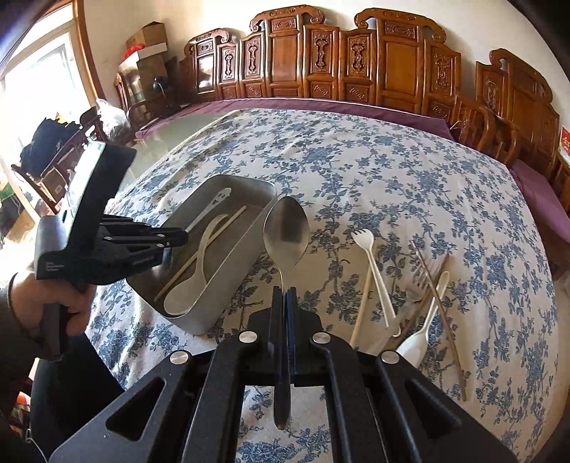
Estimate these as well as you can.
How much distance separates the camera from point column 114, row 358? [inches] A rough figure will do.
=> 8
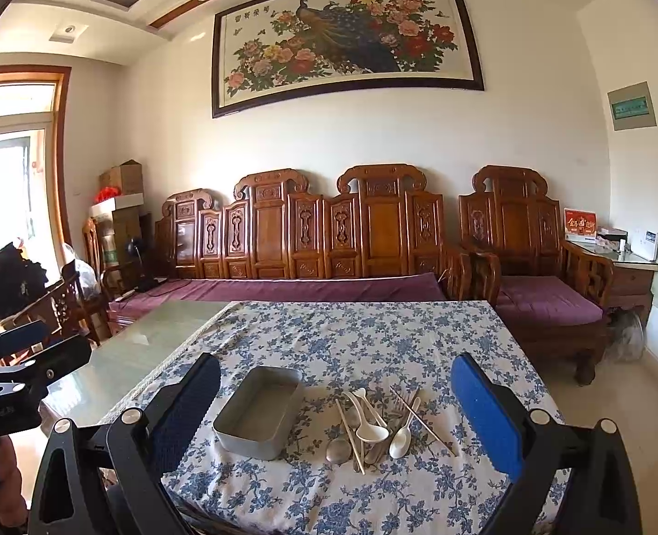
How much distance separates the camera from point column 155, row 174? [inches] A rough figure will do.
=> 76
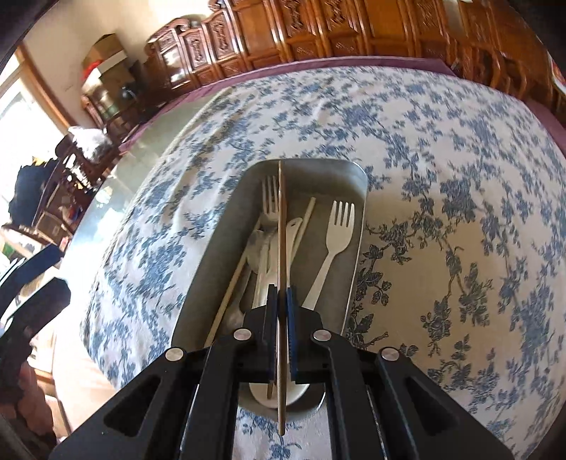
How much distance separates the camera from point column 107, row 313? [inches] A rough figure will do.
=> 10
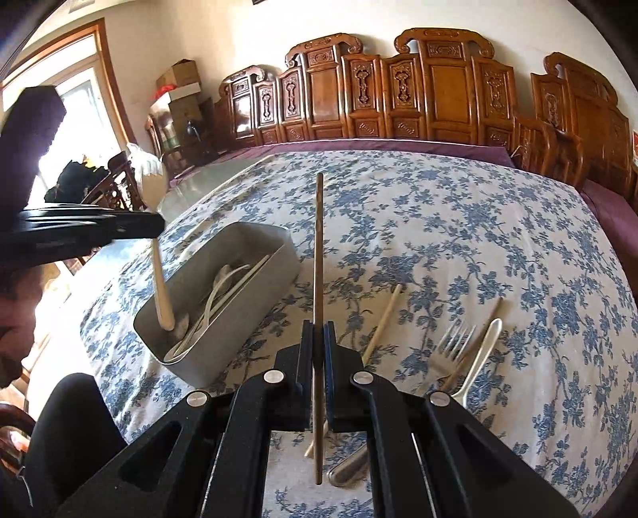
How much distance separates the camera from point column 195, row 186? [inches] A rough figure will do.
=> 30
